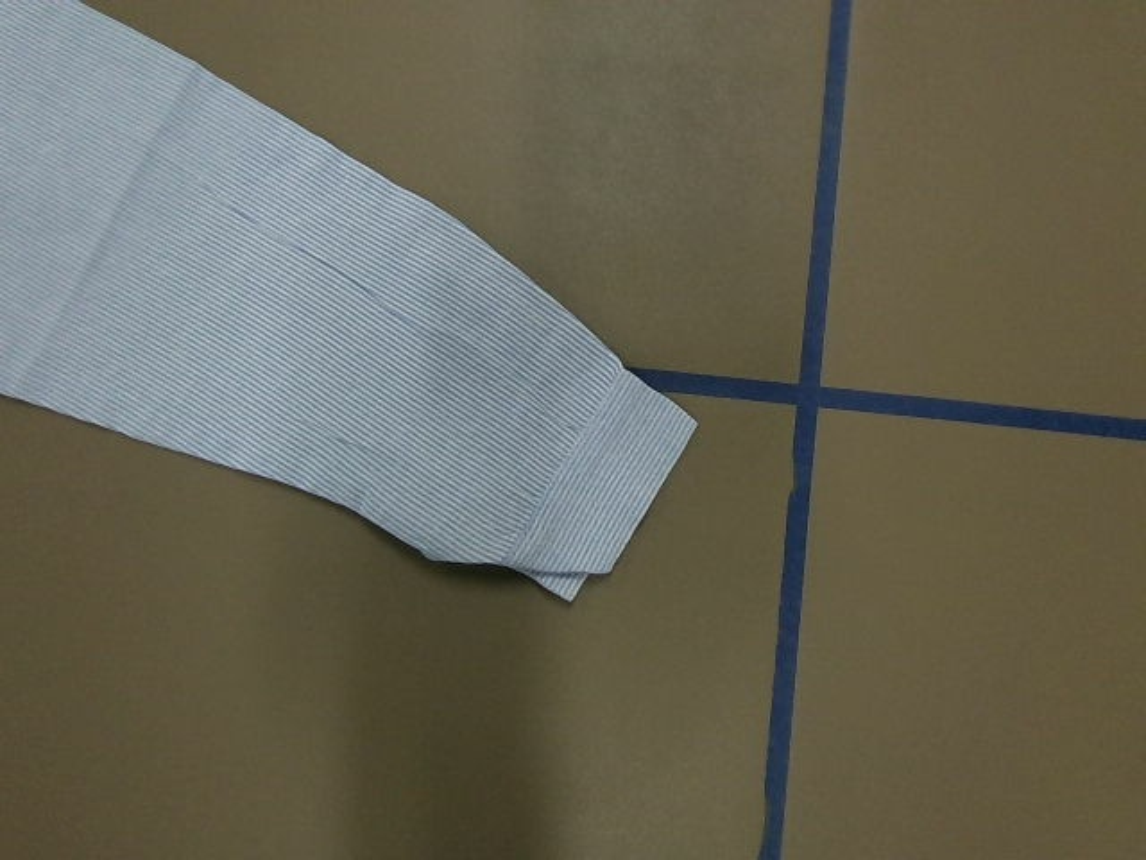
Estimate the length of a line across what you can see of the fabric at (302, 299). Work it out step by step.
Actual size ≈ 15.6 cm
Edges: (218, 461), (370, 170)
Apparent size = √((370 − 218)² + (461 − 170)²) = 328 px
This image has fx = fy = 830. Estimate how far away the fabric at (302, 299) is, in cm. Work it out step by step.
Distance = focal length × actual size / apparent size = 830 × 15.6 / 328 = 39.5 cm
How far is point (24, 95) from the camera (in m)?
0.405
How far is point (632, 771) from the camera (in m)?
0.373
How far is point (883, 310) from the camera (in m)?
0.391
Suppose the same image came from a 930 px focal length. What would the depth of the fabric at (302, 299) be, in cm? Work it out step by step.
Distance = focal length × actual size / apparent size = 930 × 15.6 / 328 = 44.2 cm
